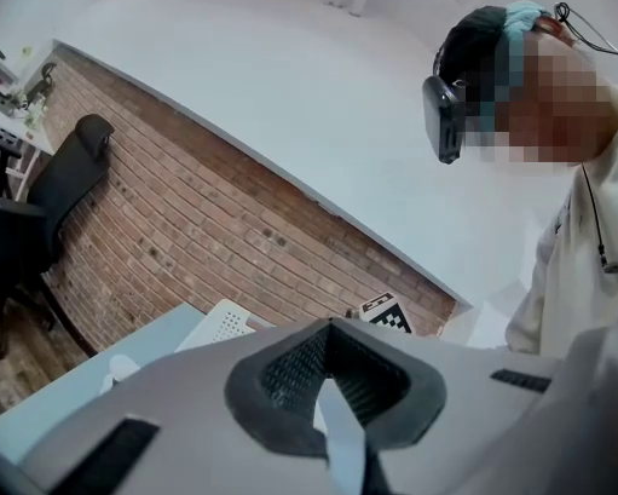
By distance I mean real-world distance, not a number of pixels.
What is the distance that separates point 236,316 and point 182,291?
401 mm

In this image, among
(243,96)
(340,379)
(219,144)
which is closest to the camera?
(340,379)

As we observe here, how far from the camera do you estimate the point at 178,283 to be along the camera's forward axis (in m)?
0.717

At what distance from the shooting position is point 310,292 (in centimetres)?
79.8

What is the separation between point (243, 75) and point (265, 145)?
408mm

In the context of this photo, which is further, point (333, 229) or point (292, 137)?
point (333, 229)

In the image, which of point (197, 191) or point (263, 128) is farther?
point (197, 191)

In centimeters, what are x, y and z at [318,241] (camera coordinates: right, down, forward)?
(4.2, -2.6, 80.3)

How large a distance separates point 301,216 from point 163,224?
623 millimetres

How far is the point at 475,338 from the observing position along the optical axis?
713mm

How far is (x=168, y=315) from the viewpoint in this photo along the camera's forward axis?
585 mm

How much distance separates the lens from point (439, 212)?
2.431 ft

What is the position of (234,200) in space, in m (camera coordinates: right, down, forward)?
(-0.327, -0.199, 0.750)

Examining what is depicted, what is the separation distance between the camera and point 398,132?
71.2cm

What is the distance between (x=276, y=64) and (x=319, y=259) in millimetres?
957

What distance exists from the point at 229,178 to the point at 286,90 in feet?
1.532

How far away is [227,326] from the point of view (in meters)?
0.501

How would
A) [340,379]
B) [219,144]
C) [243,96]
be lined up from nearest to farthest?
[340,379] → [243,96] → [219,144]

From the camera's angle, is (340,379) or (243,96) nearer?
(340,379)

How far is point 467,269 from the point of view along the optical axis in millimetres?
769

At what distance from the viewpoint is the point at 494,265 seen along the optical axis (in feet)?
2.618

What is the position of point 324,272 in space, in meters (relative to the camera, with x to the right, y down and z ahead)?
(0.069, 0.114, 0.806)

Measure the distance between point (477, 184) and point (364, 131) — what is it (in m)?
0.792
